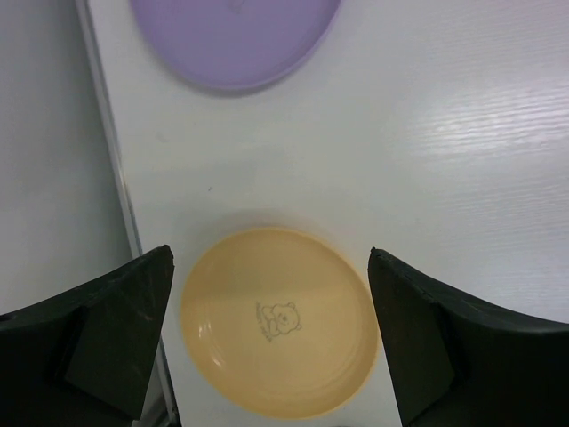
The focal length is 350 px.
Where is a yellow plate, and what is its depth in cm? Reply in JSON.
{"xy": [281, 331], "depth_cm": 35.5}
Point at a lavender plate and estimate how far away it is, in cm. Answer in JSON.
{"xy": [232, 44], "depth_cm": 31.5}
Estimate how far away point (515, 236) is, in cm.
29.7
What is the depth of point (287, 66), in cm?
30.5
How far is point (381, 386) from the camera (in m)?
0.345
